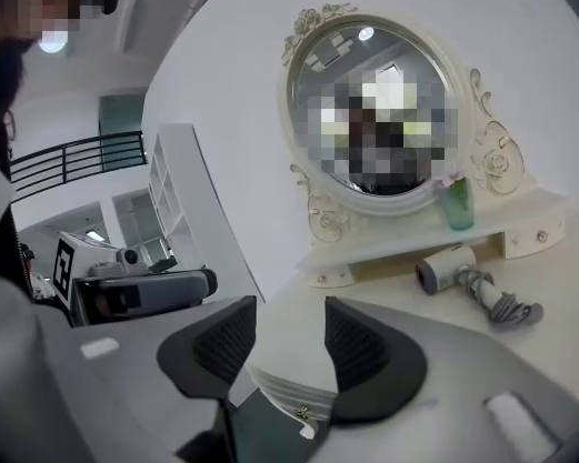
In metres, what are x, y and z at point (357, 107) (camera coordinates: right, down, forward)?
(0.197, -0.353, 0.382)

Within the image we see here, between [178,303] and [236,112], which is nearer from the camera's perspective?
[178,303]

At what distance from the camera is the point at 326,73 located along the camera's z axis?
1.239 feet

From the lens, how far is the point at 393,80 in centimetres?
29.1

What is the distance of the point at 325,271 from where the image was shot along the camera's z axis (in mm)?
488

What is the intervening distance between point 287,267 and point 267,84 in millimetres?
796

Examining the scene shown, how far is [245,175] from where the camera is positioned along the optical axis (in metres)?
0.774

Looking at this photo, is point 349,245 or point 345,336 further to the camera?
point 349,245

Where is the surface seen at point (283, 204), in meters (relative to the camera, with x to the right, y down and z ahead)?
(-0.023, -0.109, 0.674)

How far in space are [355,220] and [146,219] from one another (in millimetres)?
4204

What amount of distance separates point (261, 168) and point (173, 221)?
2.802ft

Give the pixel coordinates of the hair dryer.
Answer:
(447,265)

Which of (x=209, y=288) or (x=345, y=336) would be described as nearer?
(x=345, y=336)

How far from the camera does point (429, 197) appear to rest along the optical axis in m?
0.336

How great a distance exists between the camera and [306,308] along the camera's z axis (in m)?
0.465

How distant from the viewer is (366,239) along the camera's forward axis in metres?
0.496

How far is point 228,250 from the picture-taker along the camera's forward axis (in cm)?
102.9

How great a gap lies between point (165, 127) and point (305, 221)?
1101mm
